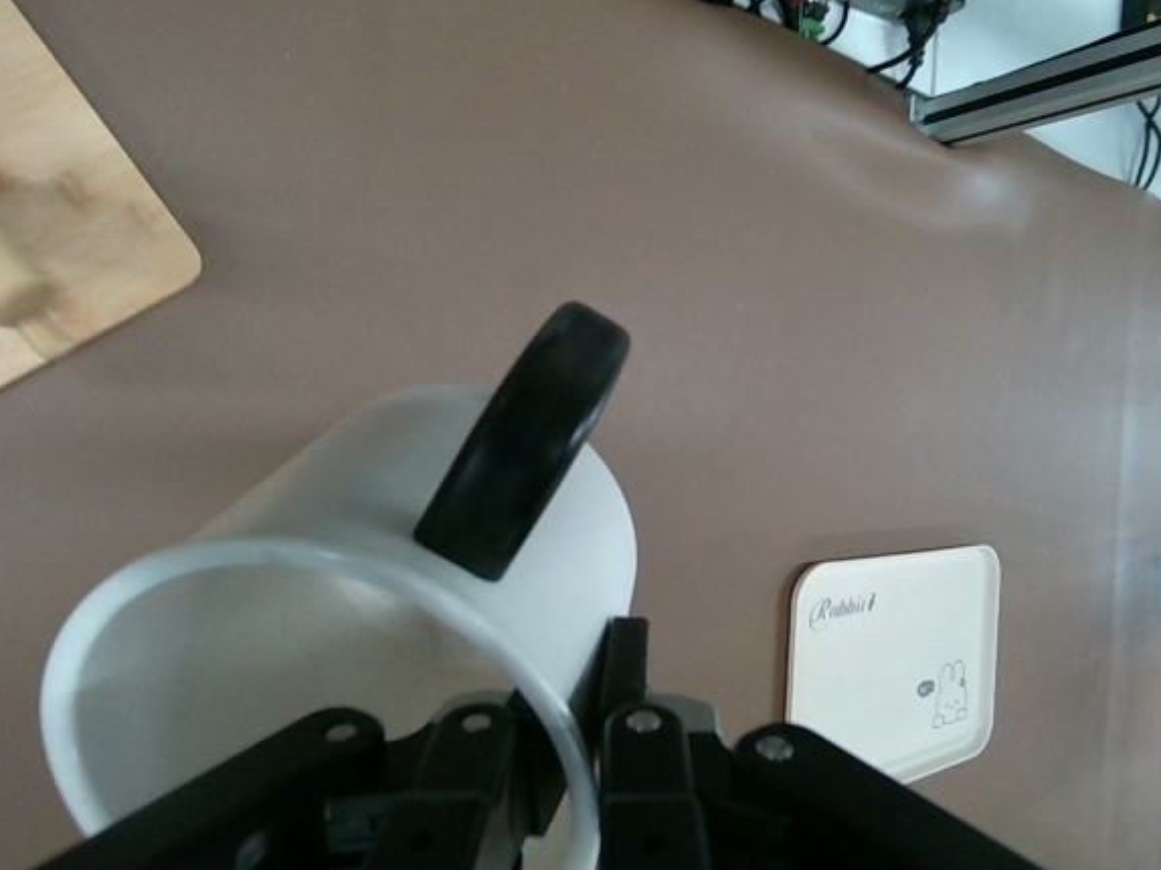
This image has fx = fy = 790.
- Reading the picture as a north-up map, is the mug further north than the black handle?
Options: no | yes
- no
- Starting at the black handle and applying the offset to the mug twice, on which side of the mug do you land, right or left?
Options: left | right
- left
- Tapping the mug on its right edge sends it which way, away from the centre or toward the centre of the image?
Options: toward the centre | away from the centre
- away from the centre
